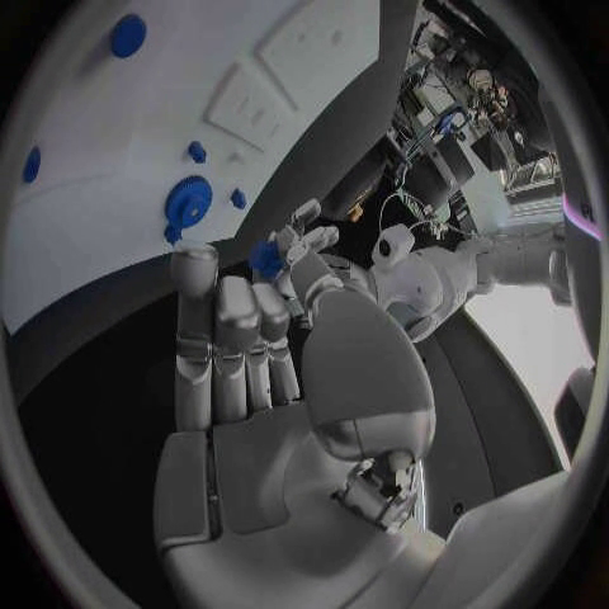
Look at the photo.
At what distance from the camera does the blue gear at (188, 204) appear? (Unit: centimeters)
Roughly 14.9 centimeters.
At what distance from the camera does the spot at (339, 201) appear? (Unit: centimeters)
Roughly 124.3 centimeters.
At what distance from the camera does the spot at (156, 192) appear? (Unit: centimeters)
Roughly 12.2 centimeters.
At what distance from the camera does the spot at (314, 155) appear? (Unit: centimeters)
Roughly 31.4 centimeters.
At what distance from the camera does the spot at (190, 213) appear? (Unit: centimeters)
Roughly 16.1 centimeters.
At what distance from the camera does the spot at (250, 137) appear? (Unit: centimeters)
Roughly 15.8 centimeters.
